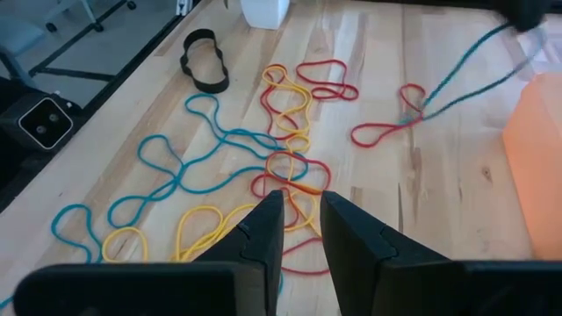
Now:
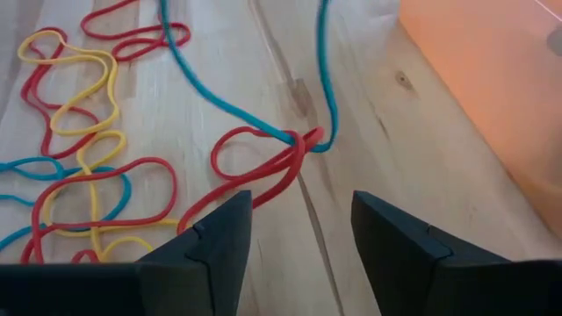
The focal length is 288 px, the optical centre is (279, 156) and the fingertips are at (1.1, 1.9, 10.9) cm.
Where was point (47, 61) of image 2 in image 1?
[275, 84]
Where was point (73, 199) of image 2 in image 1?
[282, 162]
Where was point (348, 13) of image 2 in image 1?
[467, 118]
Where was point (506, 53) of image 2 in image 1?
[555, 183]
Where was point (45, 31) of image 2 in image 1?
[276, 66]
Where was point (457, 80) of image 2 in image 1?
[525, 188]
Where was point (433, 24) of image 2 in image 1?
[522, 147]
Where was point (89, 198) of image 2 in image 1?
[289, 166]
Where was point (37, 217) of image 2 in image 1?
[267, 164]
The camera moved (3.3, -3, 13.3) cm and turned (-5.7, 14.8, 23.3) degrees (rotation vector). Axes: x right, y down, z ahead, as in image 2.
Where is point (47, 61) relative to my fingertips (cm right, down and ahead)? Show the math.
In image 1: (275, 84)
Lens distortion: small
Without the rotation = (275, 84) rotated by (5.7, -14.8, -23.3) degrees = (162, 73)
Disparity in x = 162 - 47 = 115 px
Pixels from centre = 162 - 279 = -117 px
Depth = (focal length × move right - pixels from centre × move ahead) / disparity = (288 × 3.3 - (-117) × 13.3) / 115 = (950.4 - (-1556.1)) / 115 = 2506.5 / 115 = 21.8 cm
Right of the camera ≈ -17.8 cm
Down from the camera ≈ -7.3 cm
From the fingertips = (right, down, depth) - fingertips = (-17.8, -7.3, 21.8) - (1.1, 1.9, 10.9) = (-18.9, -9.2, 10.9) cm
Between the fingers? no
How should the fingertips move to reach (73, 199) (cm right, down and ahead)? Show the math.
In image 1: (282, 162)
Lens distortion: small
Without the rotation = (282, 162) rotated by (5.7, -14.8, -23.3) degrees = (204, 147)
Disparity in x = 204 - 73 = 131 px
Pixels from centre = 204 - 279 = -75 px
Depth = (focal length × move right - pixels from centre × move ahead) / disparity = (288 × 3.3 - (-75) × 13.3) / 131 = (950.4 - (-997.5)) / 131 = 1947.9 / 131 = 14.9 cm
Right of the camera ≈ -10.8 cm
Down from the camera ≈ 2.3 cm
From the fingertips = (right, down, depth) - fingertips = (-10.8, 2.3, 14.9) - (1.1, 1.9, 10.9) = (-11.9, 0.4, 4.0) cm
Between the fingers? no
